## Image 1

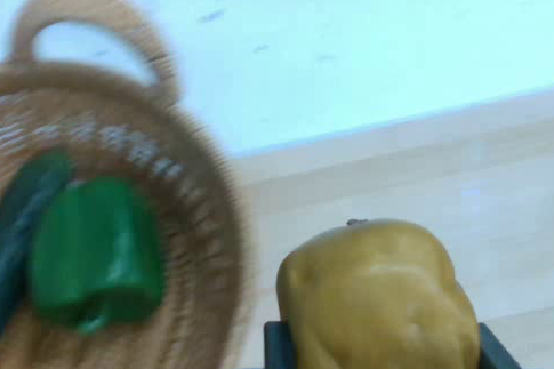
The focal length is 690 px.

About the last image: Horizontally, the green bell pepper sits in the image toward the left.
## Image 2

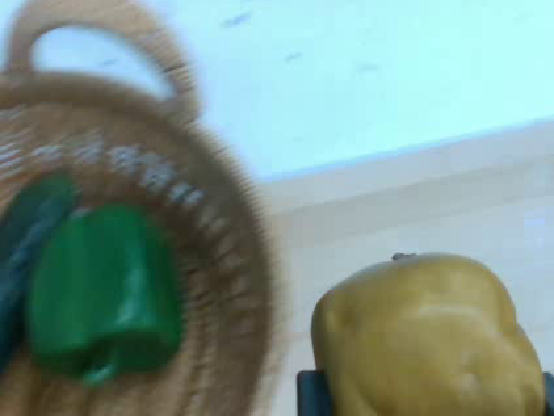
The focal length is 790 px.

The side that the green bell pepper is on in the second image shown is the left.
